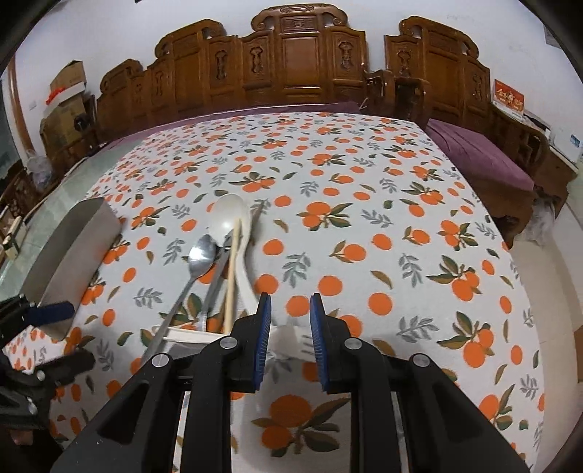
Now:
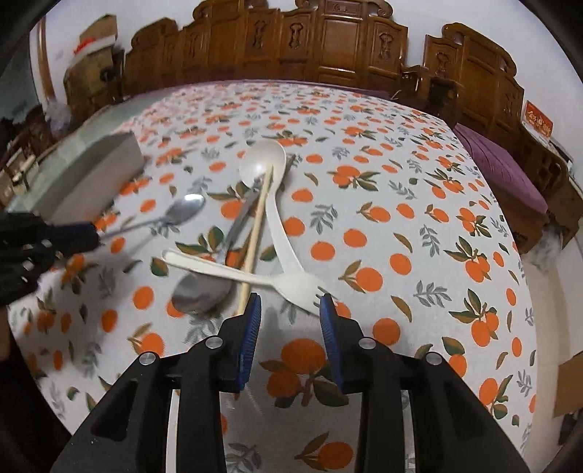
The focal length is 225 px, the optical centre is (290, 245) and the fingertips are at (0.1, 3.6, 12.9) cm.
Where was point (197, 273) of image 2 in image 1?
[182, 343]
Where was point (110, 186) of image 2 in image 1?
[92, 256]
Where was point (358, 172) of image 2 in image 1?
[328, 208]
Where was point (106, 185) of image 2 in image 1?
[88, 256]
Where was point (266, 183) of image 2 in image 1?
[235, 241]
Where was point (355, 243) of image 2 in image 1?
[331, 291]
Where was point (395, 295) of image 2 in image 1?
[377, 338]
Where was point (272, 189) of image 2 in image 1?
[241, 246]
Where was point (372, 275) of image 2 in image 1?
[350, 323]
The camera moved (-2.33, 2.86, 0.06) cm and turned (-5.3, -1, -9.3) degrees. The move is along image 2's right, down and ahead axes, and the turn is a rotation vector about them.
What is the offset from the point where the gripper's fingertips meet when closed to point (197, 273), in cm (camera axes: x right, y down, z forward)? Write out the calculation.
In image 1: (182, 343)
Lens distortion: too large to triangulate
Estimated depth ≈ 15.8 cm
Right of the camera ≈ -6.9 cm
Down from the camera ≈ 2.1 cm
From the fingertips = (right, down, depth) − fingertips = (-6.9, 2.1, 15.8) − (0.1, 3.6, 12.9) = (-7.0, -1.5, 2.9) cm
If I closed now, would that point be between the fingertips? no
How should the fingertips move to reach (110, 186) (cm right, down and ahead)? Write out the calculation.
In image 1: (92, 256)
Lens distortion: too large to triangulate
Estimated depth ≈ 21.0 cm
Right of the camera ≈ -22.9 cm
Down from the camera ≈ -7.6 cm
From the fingertips = (right, down, depth) − fingertips = (-22.9, -7.6, 21.0) − (0.1, 3.6, 12.9) = (-23.0, -11.2, 8.1) cm
If I closed now, would that point be between the fingertips? no
